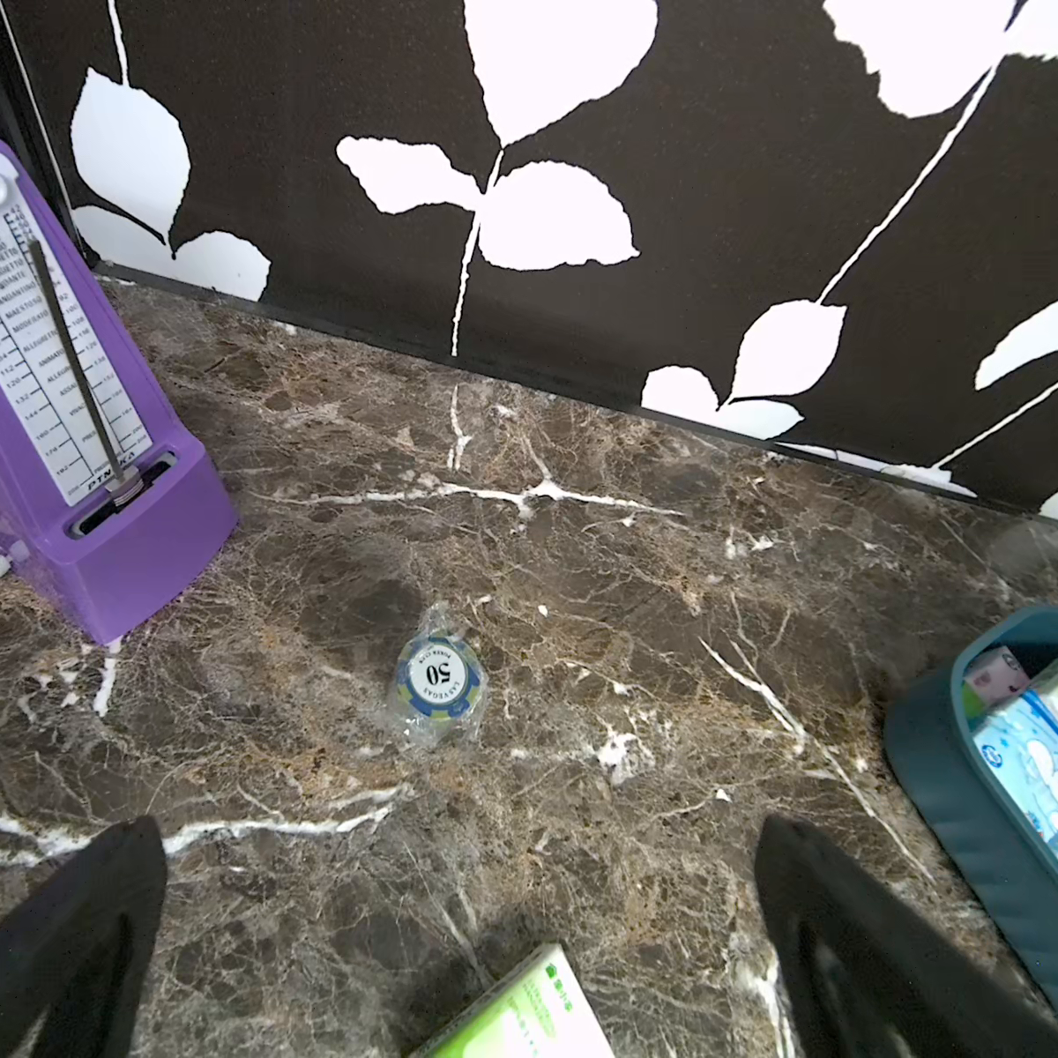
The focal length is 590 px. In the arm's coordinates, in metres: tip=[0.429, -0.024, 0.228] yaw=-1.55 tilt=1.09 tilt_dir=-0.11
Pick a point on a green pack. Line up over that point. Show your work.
Green pack: at (529, 1019)
Where the gripper would land: (361, 914)
Error right in the picture ≈ 0.067 m
Error up in the picture ≈ -0.034 m
Picture right, in the arm's axes = (cos(yaw), sin(yaw)) = (cos(-1.55), sin(-1.55)) = (0.021, -1.000)
Picture up, in the arm's axes = (-sin(yaw), cos(yaw)) = (1.000, 0.021)
Move = error right * picture right + error up * picture up = 0.067 * (0.021, -1.000) + (-0.034) * (1.000, 0.021) = (-0.033, -0.068) m
New position = tip + move = (0.429, -0.024) + (-0.033, -0.068) = (0.396, -0.092) m
Distance to move = sqrt((-0.033)^2 + (-0.068)^2) = 0.076 m
Lined up before the move (within 0.02 m)? 0.076 >= 0.02, so no
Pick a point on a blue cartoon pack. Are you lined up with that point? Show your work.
Blue cartoon pack: at (1035, 762)
Where the gripper would land: (361, 914)
Error right in the picture ≈ 0.346 m
Error up in the picture ≈ 0.063 m
Picture right, in the arm's axes = (cos(yaw), sin(yaw)) = (cos(-1.55), sin(-1.55)) = (0.021, -1.000)
Picture up, in the arm's axes = (-sin(yaw), cos(yaw)) = (1.000, 0.021)
Move = error right * picture right + error up * picture up = 0.346 * (0.021, -1.000) + 0.063 * (1.000, 0.021) = (0.070, -0.345) m
New position = tip + move = (0.429, -0.024) + (0.070, -0.345) = (0.499, -0.369) m
Distance to move = sqrt(0.070^2 + (-0.345)^2) = 0.352 m
Lined up (within 0.02 m)? 0.352 >= 0.02, so no
